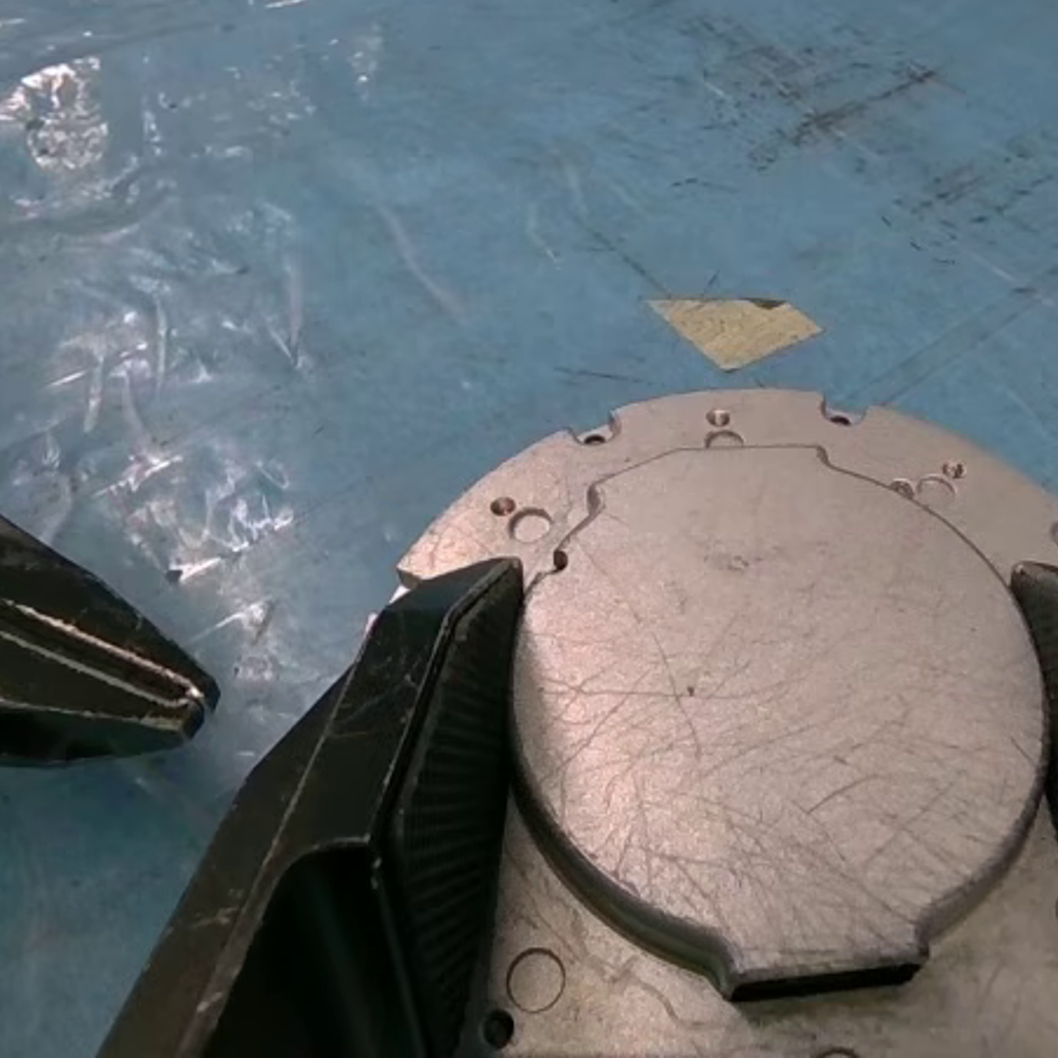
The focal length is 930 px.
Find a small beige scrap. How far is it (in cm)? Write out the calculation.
Location: (737, 331)
Edges: (681, 334), (815, 334)
Span in pixels = 815 − 681 = 134 px
Actual span ≈ 2.9 cm
Depth = focal length × actual span / span in pixels = 930 × 2.9 / 134 = 20.1 cm
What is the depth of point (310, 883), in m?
0.061
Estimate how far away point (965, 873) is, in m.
0.079
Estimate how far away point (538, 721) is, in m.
0.090
